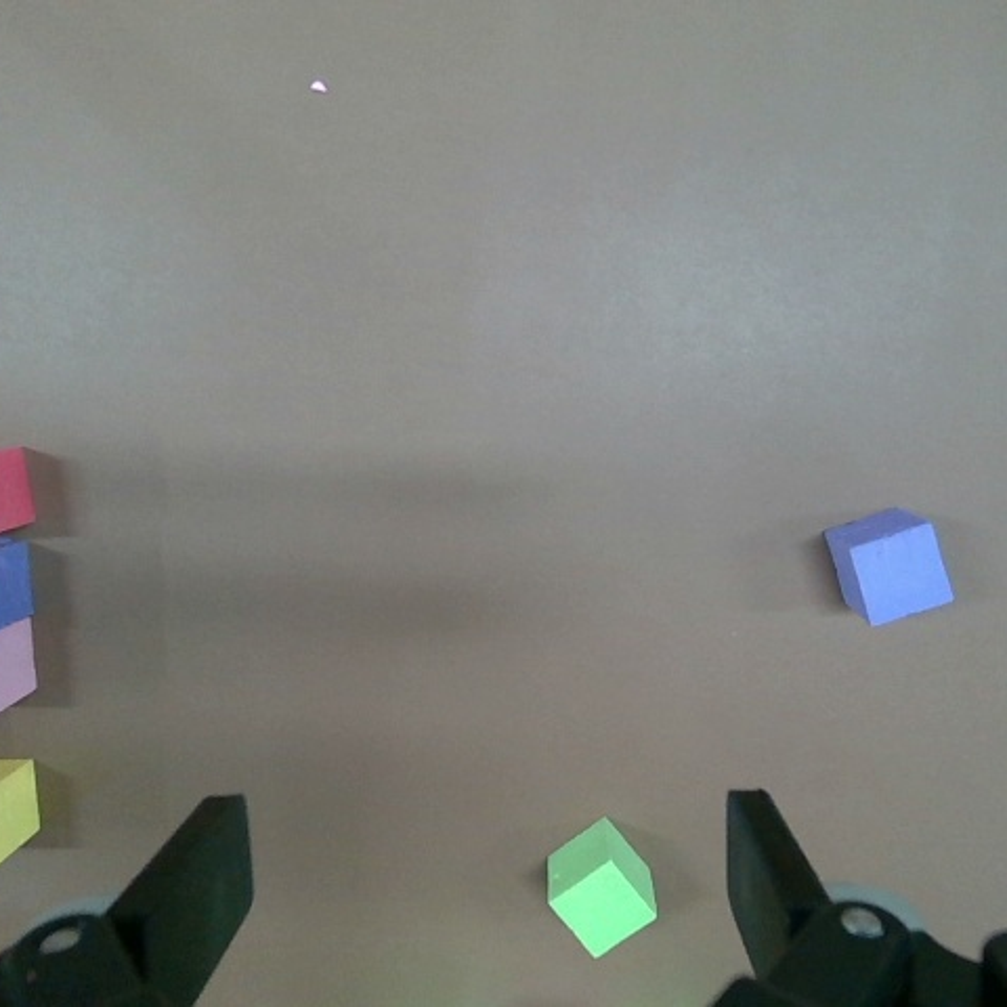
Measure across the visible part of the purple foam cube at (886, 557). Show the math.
Real size ≈ 7.7 cm
Edges: (873, 514), (904, 616)
Size in pixels = √((904 − 873)² + (616 − 514)²) = 107 px
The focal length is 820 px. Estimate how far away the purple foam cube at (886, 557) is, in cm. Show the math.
Depth = focal length × real size ÷ size in pixels = 820 × 7.7 ÷ 107 = 59.0 cm
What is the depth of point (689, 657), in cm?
63.0
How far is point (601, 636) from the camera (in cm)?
63.1
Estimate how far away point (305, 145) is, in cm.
57.5
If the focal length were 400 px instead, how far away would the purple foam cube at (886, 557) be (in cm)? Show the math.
Depth = focal length × real size ÷ size in pixels = 400 × 7.7 ÷ 107 = 28.8 cm
